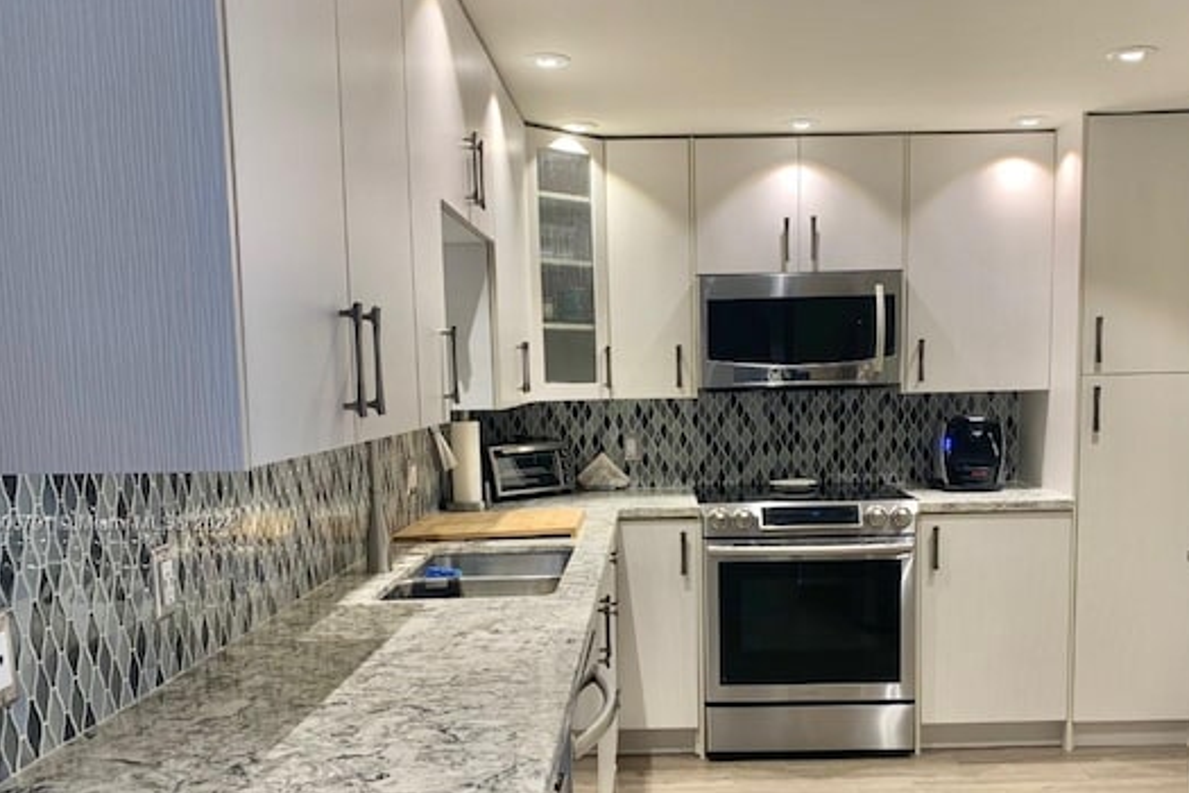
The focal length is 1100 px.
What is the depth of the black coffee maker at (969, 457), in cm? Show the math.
Edge pixels: (966, 414), (966, 491)
Physical size ≈ 29.8 cm
Size in pixels = 491 − 414 = 77 px
Distance from the camera = focal length × physical size ÷ size in pixels = 1100 × 29.8 ÷ 77 = 425.7 cm
